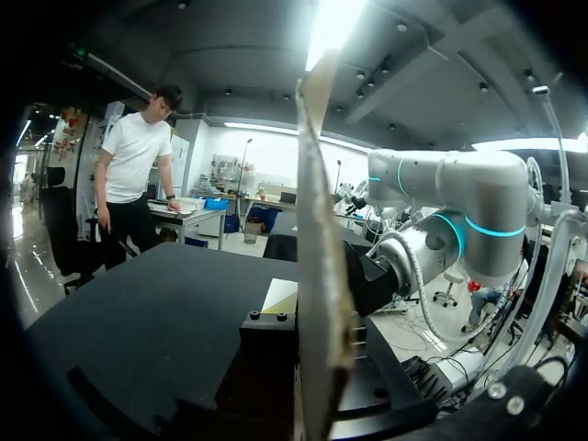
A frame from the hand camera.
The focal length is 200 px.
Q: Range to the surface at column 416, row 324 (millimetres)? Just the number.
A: 1489
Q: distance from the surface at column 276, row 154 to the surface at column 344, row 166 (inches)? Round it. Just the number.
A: 70
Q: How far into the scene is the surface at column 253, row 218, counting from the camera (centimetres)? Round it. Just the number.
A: 425
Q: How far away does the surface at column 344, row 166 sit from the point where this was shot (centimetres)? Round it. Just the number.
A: 477
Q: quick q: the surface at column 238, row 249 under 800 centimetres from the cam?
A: yes
